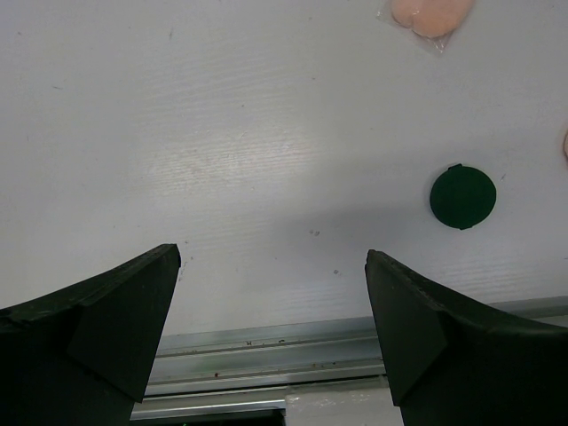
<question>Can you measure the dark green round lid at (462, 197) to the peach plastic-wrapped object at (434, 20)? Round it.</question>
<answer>14 cm</answer>
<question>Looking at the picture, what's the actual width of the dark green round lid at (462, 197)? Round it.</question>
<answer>5 cm</answer>
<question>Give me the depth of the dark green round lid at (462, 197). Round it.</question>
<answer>29 cm</answer>
